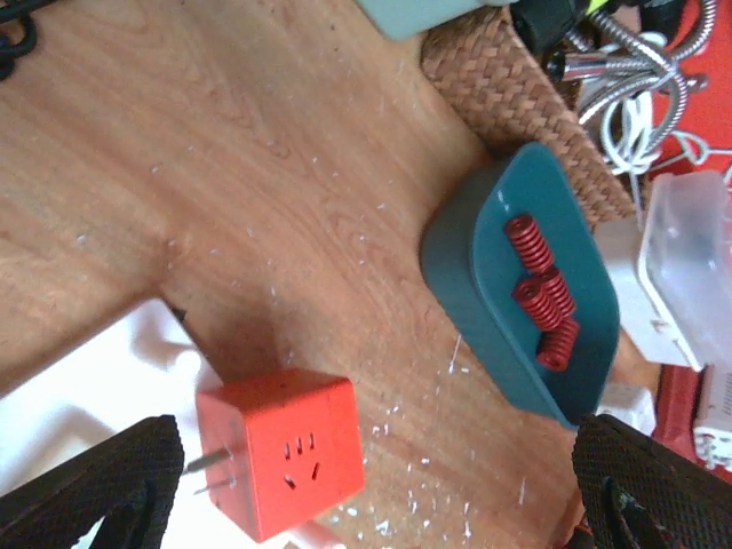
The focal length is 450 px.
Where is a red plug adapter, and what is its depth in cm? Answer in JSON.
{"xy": [286, 426], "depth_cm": 19.5}
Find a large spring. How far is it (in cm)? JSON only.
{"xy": [522, 229], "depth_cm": 42.2}
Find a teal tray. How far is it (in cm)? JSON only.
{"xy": [471, 265], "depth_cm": 30.5}
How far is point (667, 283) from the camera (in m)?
0.496
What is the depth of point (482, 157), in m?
0.424
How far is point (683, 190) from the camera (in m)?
0.514
